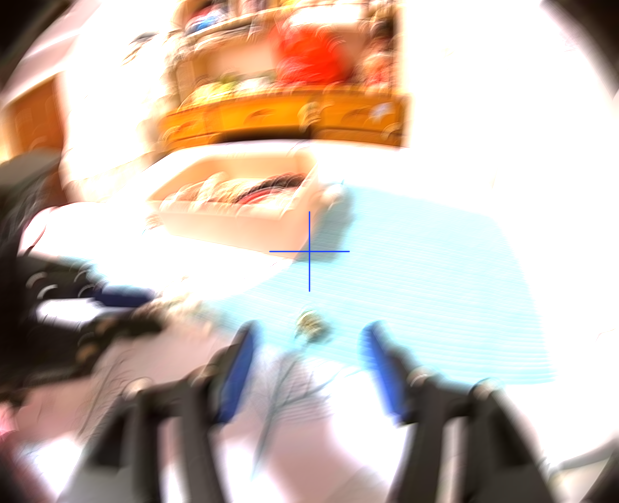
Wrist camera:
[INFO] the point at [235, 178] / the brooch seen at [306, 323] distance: 24 cm
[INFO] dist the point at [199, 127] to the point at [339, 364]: 120 cm
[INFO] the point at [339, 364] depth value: 13 cm
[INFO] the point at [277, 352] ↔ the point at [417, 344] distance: 9 cm
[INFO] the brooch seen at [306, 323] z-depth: 14 cm
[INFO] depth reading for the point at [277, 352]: 14 cm
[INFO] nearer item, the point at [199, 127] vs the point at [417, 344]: The point at [417, 344]
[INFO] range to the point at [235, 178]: 29 cm
